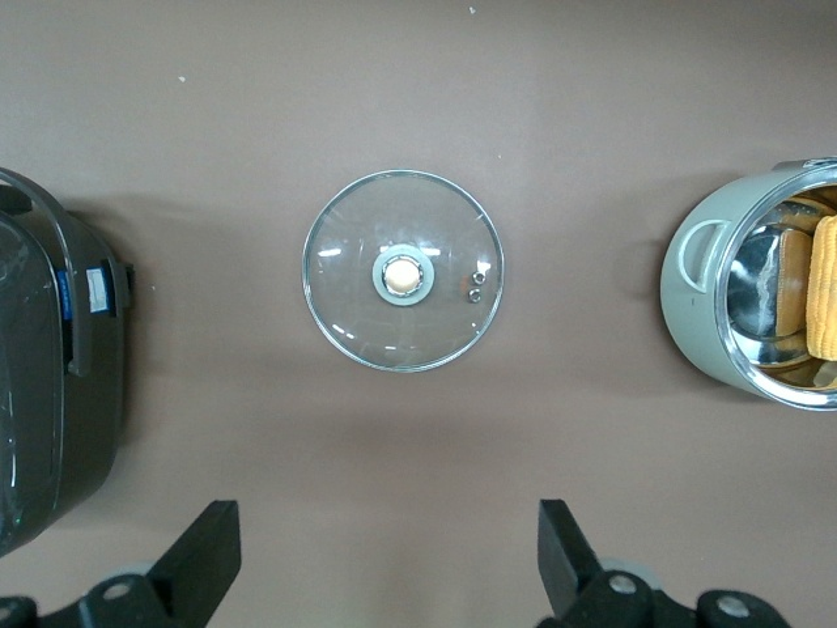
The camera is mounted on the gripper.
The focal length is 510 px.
> How far away along the pointing direction is the lid at (402, 258) from the gripper fingertips? Round it.
40 cm
> In the wrist camera image, does the gripper need to move up or down to point straight at the lid at (402, 258)?
up
